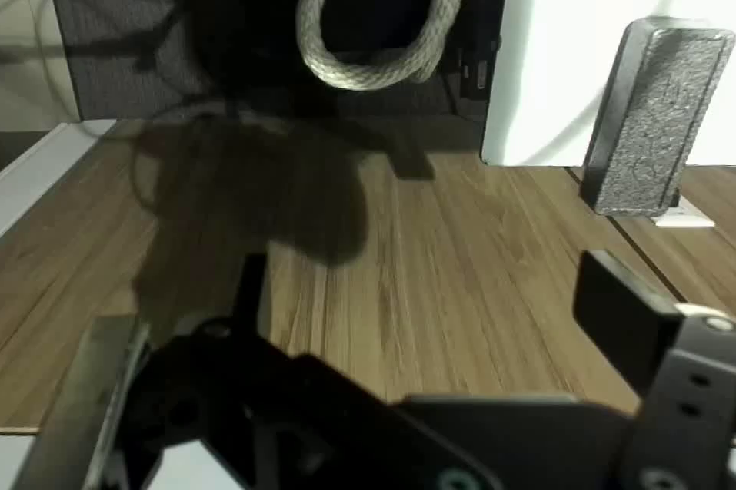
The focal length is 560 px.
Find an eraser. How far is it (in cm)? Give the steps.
Position in the image: (660, 114)
Opposite edges: (615, 216), (686, 19)
Size in the image = √((686 − 615)² + (216 − 19)²) = 209 px
Real size ≈ 13.4 cm
Depth = focal length × real size ÷ size in the image = 560 × 13.4 ÷ 209 = 35.9 cm
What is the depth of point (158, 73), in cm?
130.1
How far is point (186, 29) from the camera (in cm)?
125.3
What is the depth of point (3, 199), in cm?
101.3
